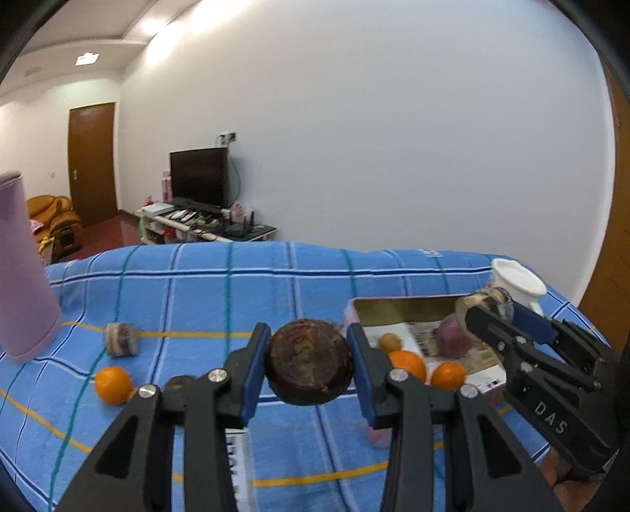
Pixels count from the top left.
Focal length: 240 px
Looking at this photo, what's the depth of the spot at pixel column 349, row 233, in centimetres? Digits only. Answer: 137.8
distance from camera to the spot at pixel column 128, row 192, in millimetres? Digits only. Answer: 2845
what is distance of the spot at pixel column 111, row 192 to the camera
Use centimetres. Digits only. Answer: 296.3
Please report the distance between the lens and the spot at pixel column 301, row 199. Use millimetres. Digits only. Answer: 1449
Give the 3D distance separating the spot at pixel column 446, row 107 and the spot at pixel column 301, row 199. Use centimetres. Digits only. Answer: 101.1
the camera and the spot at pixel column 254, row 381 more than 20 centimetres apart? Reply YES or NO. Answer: NO
